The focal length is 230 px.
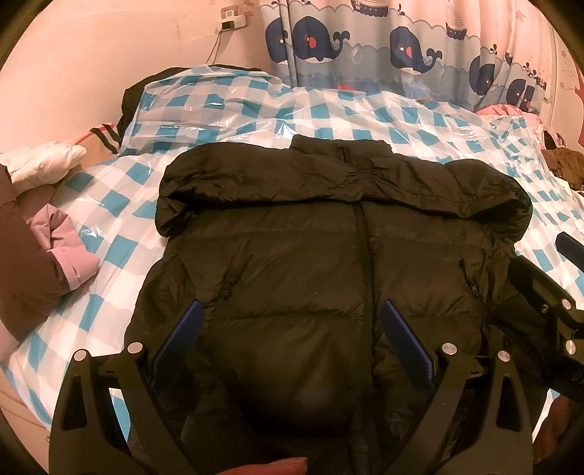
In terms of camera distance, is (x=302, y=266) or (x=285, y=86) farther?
(x=285, y=86)

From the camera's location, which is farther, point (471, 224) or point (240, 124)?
point (240, 124)

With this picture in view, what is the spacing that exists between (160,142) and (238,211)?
385mm

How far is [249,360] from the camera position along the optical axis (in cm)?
17.0

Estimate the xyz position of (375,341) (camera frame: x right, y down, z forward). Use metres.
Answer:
(0.077, 0.093, 0.178)

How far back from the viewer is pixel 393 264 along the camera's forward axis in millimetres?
232

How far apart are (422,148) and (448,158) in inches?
3.32

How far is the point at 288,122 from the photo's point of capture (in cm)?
58.9

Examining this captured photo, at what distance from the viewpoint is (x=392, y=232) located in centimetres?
27.3

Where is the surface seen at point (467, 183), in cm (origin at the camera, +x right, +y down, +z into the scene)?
(33.1, -10.3, 31.5)

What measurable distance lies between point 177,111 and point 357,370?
2.166 ft

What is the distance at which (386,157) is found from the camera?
427 mm

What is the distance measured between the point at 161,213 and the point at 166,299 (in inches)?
5.58

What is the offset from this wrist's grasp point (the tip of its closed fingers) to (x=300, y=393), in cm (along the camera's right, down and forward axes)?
(0.8, 8.8, 1.7)

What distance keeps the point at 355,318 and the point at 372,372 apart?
5.4 cm

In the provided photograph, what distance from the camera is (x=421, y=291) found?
0.203 metres

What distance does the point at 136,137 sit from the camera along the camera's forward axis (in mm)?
435

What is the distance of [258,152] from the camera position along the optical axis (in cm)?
37.0

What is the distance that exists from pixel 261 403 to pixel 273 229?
0.644ft

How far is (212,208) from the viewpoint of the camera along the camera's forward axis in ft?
1.020

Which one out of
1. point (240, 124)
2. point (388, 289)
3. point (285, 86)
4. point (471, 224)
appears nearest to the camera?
point (388, 289)

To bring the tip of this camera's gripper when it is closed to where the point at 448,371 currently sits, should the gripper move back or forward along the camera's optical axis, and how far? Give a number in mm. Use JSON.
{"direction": "back", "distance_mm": 78}

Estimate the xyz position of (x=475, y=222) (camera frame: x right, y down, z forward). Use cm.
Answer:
(30.3, -2.6, 27.5)

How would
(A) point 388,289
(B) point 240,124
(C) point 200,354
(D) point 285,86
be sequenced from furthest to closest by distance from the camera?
(D) point 285,86 → (B) point 240,124 → (A) point 388,289 → (C) point 200,354

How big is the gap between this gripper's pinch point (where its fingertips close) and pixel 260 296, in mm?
93

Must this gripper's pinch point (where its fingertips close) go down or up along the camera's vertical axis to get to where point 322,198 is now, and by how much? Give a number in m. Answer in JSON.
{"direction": "up", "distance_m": 0.090}
